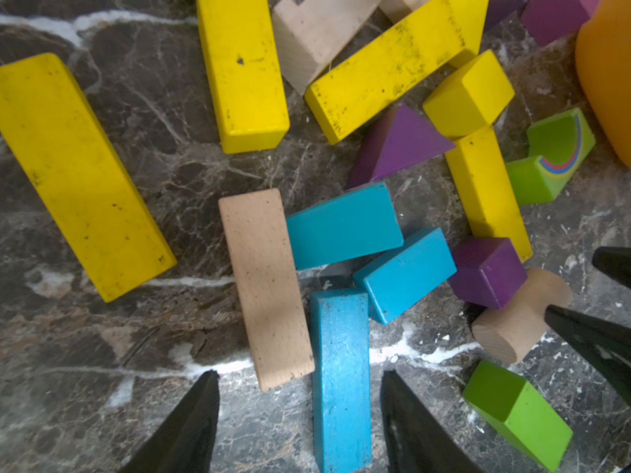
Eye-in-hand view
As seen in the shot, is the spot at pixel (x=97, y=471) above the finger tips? no
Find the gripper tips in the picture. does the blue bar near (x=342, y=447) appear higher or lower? lower
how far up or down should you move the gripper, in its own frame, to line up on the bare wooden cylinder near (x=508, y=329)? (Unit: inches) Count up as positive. -1.3
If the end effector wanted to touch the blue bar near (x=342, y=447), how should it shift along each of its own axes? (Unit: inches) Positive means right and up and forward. (0.9, -2.7, 0.6)
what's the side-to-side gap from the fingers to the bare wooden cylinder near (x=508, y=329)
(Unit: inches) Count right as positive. 5.0
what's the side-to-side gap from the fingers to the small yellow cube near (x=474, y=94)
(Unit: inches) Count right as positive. 3.8
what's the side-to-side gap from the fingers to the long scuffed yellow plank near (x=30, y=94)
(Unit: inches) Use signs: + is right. -4.0
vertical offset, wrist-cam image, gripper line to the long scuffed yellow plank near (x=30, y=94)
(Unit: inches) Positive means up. 3.5
